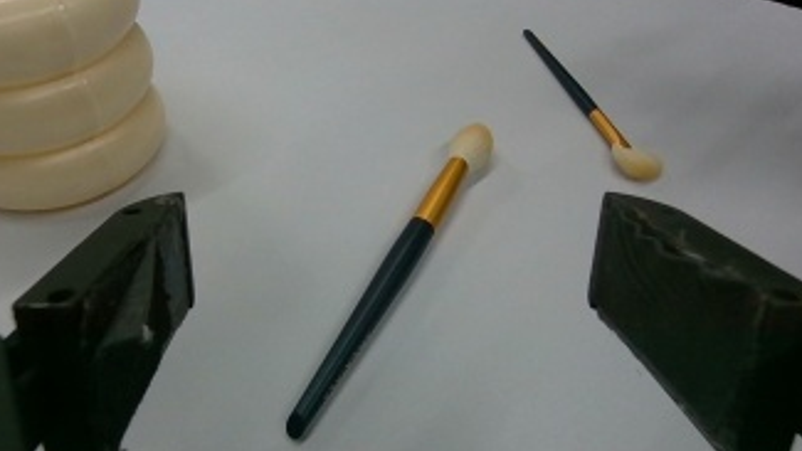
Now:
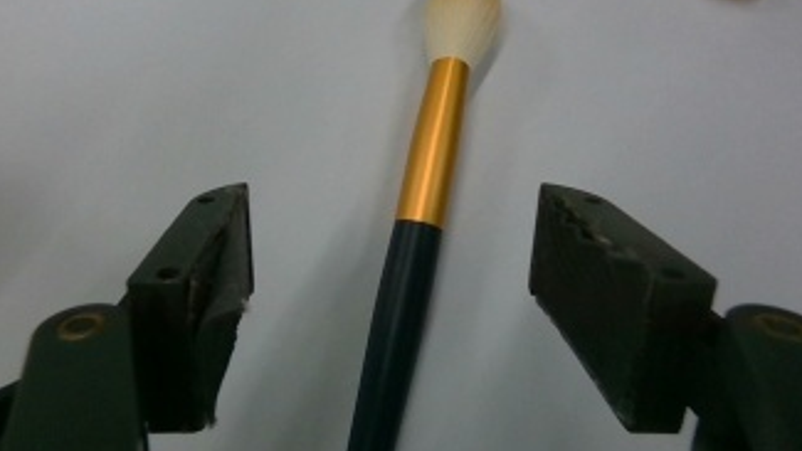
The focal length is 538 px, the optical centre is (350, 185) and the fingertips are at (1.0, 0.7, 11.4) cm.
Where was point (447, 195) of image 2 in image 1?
[442, 216]
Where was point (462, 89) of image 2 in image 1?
[462, 175]
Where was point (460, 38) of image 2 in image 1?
[467, 150]
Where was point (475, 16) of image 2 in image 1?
[477, 142]
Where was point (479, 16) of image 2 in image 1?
[479, 143]
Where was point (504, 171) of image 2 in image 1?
[477, 230]
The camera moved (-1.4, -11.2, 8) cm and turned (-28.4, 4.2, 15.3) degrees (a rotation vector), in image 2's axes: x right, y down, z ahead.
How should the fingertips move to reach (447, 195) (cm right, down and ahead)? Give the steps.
In image 1: (442, 216)
Lens distortion: small
With the camera's turn undone = (442, 216) rotated by (28.4, -4.2, -15.3) degrees = (376, -87)
Disparity in y = -87 - 195 = -282 px
Pixels from centre = -87 - 185 = -272 px
Depth = (focal length * move down - pixels from centre * move ahead) / disparity = (538 * (-11.2) - (-272) * 8) / (-282) = (-6025.6 - (-2176)) / (-282) = -3849.6 / (-282) = 13.7 cm
Right of the camera = (x - centre x) * depth / focal length = (447 - 350) * 13.7 / 538 = 2.5 cm
Down from the camera = (y - centre y) * depth / focal length = (195 - 185) * 13.7 / 538 = 0.3 cm
Offset = (right, down, depth) - fingertips = (2.5, 0.3, 13.7) - (1.0, 0.7, 11.4) = (1.5, -0.4, 2.3) cm
Would closing now pinch that exact spot? no
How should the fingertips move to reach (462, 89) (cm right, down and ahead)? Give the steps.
In image 1: (462, 175)
Lens distortion: small
With the camera's turn undone = (462, 175) rotated by (28.4, -4.2, -15.3) degrees = (388, -144)
Disparity in y = -144 - 89 = -233 px
Pixels from centre = -144 - 185 = -329 px
Depth = (focal length * move down - pixels from centre * move ahead) / disparity = (538 * (-11.2) - (-329) * 8) / (-233) = (-6025.6 - (-2632)) / (-233) = -3393.6 / (-233) = 14.6 cm
Right of the camera = (x - centre x) * depth / focal length = (462 - 350) * 14.6 / 538 = 3.0 cm
Down from the camera = (y - centre y) * depth / focal length = (89 - 185) * 14.6 / 538 = -2.6 cm
Offset = (right, down, depth) - fingertips = (3.0, -2.6, 14.6) - (1.0, 0.7, 11.4) = (2.0, -3.3, 3.2) cm
Would closing now pinch that exact spot? no
